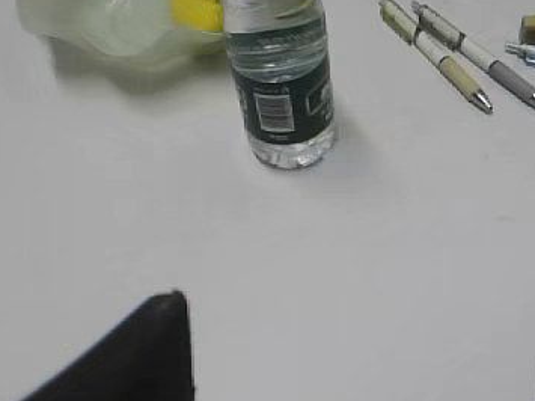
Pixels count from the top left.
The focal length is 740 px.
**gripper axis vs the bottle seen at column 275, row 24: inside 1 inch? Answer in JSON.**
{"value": false}

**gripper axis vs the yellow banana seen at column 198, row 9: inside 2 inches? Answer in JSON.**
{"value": false}

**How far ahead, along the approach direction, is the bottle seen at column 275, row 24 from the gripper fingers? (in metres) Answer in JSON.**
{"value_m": 0.289}

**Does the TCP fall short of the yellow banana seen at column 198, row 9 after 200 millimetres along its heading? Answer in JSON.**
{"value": true}

